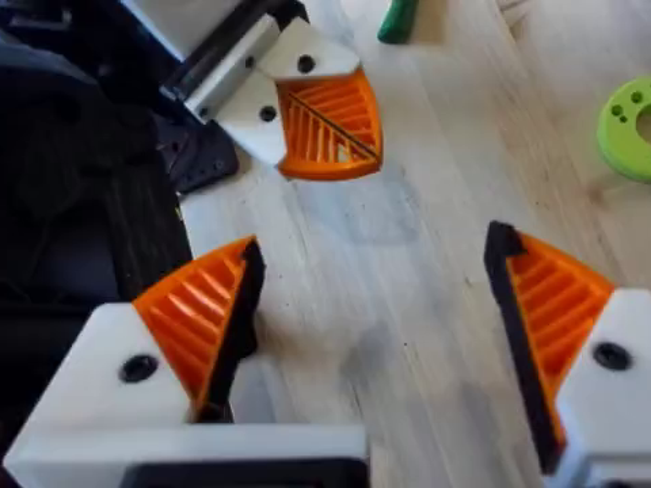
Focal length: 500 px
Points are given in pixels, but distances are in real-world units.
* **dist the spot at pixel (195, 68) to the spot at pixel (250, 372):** 27.3 centimetres
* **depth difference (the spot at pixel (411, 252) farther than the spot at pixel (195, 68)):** 15.0 centimetres
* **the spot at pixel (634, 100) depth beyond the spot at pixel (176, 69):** 11.7 centimetres
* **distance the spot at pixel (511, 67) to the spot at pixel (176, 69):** 31.6 centimetres
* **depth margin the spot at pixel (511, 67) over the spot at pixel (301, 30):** 15.4 centimetres
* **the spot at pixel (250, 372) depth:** 45.6 centimetres
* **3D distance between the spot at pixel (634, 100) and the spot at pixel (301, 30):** 30.4 centimetres
